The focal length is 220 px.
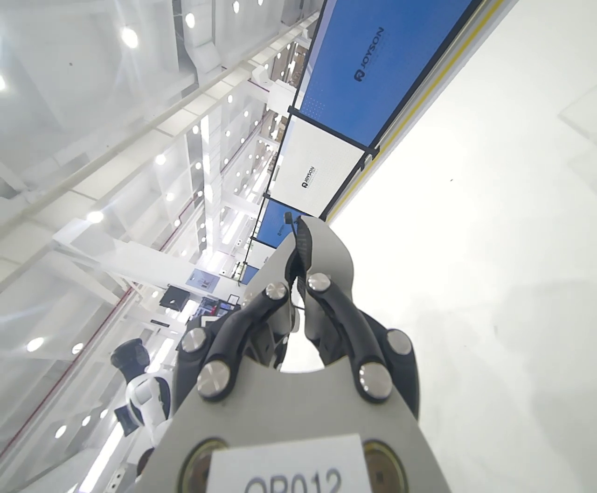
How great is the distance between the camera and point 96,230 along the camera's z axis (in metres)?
4.08

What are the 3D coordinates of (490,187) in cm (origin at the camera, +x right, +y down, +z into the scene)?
(18.7, -4.9, 20.8)

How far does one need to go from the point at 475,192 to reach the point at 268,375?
26.6 cm

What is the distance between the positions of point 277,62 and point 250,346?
9.55 metres

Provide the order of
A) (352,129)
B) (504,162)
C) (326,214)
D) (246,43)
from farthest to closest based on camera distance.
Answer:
(246,43), (326,214), (352,129), (504,162)

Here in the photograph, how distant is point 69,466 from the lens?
181.06 inches

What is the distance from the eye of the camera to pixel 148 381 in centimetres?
128.5

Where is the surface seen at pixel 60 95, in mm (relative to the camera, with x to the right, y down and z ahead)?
(-3904, -2273, 3300)

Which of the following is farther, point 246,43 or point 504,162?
point 246,43

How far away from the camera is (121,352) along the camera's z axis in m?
1.41

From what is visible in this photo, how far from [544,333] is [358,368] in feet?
0.50

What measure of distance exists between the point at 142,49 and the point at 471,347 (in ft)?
20.74

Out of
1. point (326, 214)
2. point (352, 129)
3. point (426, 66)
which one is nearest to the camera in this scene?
point (426, 66)

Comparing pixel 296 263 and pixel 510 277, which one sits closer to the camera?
pixel 296 263

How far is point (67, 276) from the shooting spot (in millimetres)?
4031

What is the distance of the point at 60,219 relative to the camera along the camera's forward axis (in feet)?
11.99

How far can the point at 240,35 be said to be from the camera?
5.91 meters

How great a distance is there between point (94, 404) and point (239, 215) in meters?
6.03

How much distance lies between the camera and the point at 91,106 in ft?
12.17

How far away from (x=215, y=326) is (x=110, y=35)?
5.90 meters

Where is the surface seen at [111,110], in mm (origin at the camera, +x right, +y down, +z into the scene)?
(-3699, -2442, 4011)

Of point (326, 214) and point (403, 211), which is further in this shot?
point (326, 214)

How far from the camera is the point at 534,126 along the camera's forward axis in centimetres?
19.0
